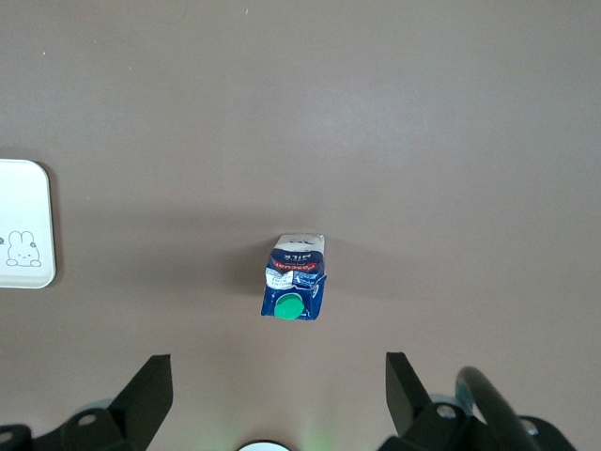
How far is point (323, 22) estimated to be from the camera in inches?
22.10

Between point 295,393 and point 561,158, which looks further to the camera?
point 295,393

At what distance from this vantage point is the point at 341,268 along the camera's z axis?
0.63 meters

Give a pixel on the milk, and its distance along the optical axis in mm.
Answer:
(298, 281), 425 mm

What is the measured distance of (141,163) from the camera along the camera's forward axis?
60.1 centimetres

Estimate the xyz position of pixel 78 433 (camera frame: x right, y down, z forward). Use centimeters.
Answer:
(-6.0, 5.6, 9.7)

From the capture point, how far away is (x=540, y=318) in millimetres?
647

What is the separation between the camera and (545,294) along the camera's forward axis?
639 mm

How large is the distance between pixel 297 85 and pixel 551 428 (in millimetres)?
564

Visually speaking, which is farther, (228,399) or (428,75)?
(228,399)

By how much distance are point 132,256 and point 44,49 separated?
355 millimetres

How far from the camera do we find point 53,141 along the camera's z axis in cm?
59.5

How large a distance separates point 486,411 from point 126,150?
0.62m

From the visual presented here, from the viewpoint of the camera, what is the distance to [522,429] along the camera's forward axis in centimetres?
9.4

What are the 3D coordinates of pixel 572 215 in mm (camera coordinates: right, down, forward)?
(459, -19, 613)

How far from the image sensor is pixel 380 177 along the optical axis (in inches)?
23.77

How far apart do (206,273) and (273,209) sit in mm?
164

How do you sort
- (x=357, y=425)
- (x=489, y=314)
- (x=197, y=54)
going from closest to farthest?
(x=197, y=54) < (x=489, y=314) < (x=357, y=425)
